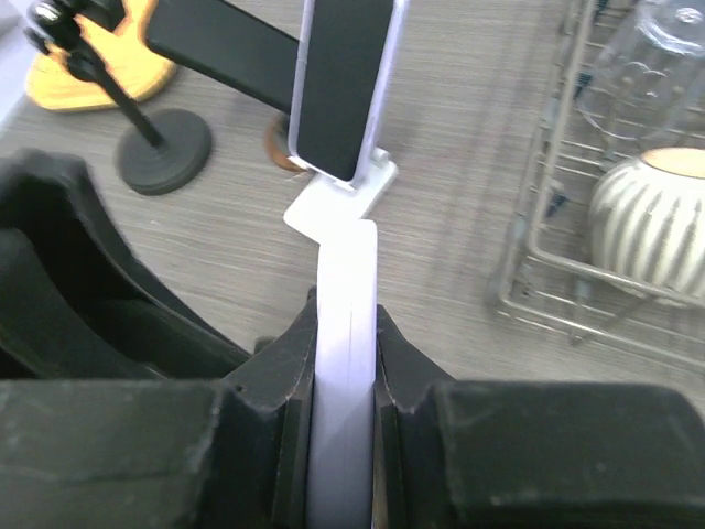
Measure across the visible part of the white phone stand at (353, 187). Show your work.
Physical size ≈ 12.0 cm
Opposite edges: (288, 225), (395, 163)
Size in pixels = √((395 - 288)² + (225 - 163)²) = 124 px
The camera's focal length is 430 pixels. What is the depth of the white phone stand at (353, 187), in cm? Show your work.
Distance from the camera = focal length · physical size / size in pixels = 430 · 12.0 / 124 = 41.6 cm
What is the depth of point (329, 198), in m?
0.42
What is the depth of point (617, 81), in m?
0.33
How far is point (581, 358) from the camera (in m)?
0.33
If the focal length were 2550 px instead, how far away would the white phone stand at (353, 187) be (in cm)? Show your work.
Distance from the camera = focal length · physical size / size in pixels = 2550 · 12.0 / 124 = 246.8 cm
